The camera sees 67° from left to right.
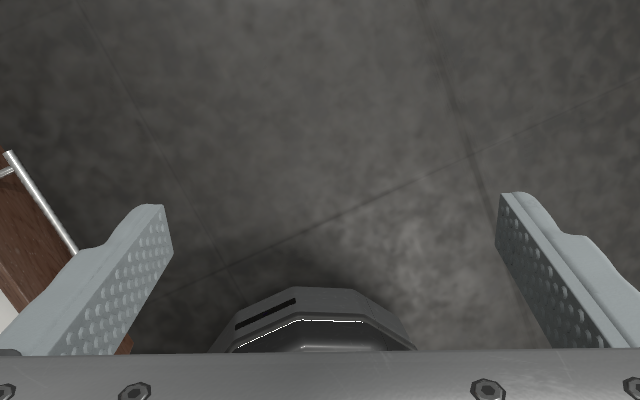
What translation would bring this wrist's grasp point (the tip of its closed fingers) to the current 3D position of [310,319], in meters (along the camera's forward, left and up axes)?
(0.784, 0.022, -0.227)

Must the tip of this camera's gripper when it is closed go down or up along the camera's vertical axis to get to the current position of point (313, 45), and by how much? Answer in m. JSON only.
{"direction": "up", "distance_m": 0.317}

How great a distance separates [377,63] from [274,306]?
551 mm

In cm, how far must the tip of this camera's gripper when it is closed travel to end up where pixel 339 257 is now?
94.8

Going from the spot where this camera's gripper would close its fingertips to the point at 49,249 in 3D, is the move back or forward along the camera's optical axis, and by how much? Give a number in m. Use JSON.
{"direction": "forward", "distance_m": 0.446}

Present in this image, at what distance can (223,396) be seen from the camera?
6.9 centimetres

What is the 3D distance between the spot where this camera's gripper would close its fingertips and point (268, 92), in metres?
0.851

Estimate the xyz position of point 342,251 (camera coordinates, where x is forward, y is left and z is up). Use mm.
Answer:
(1099, -51, -118)

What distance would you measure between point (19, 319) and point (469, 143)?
3.431 feet

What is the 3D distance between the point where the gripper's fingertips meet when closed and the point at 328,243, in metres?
0.930

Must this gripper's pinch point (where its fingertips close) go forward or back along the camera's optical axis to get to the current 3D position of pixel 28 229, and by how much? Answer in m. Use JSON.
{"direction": "forward", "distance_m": 0.423}

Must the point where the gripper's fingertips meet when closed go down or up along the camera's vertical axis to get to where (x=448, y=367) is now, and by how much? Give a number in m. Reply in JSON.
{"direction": "down", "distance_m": 0.017}

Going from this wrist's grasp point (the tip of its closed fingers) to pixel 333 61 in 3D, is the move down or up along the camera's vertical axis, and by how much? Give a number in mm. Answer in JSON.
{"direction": "up", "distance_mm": 289}

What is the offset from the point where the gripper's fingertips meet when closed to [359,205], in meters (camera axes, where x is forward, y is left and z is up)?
(0.909, -0.085, -0.004)

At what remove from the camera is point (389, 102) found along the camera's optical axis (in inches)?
39.94

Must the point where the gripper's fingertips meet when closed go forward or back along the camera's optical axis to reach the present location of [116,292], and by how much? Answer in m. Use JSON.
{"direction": "back", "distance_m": 0.037}

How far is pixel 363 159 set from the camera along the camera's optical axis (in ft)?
3.422

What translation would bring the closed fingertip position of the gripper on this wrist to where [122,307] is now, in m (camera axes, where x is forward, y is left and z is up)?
(-0.033, 0.057, -0.021)

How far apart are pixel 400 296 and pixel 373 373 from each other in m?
1.116

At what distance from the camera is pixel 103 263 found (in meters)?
0.128
